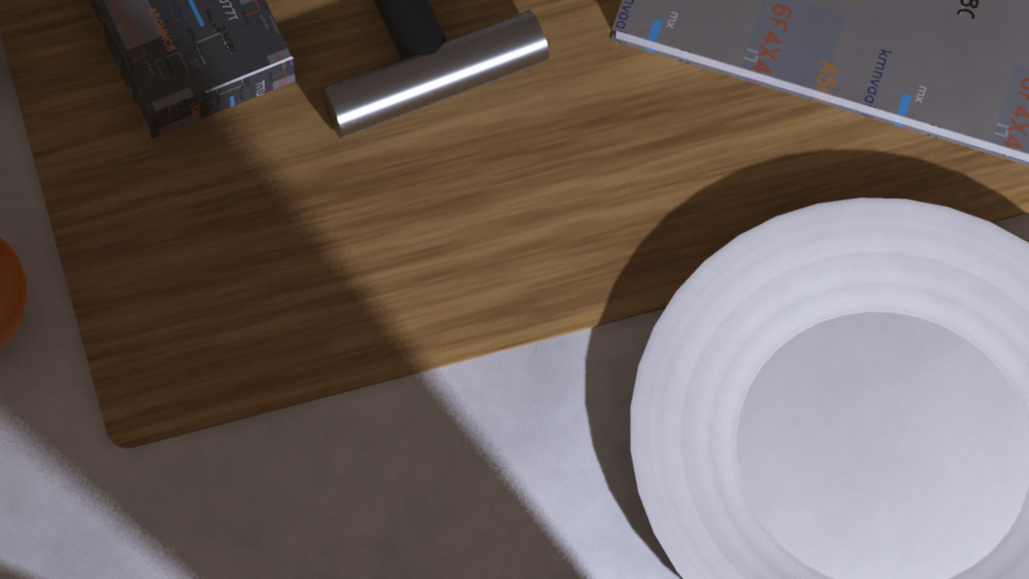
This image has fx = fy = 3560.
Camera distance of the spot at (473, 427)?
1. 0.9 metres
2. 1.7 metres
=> 2.
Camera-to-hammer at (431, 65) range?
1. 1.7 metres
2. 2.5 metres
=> 1.
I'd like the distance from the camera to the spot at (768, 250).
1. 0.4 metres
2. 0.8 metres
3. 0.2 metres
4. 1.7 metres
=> 4.
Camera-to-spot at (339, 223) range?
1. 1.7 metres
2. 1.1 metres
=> 1.
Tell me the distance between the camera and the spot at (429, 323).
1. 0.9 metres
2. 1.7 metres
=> 2.
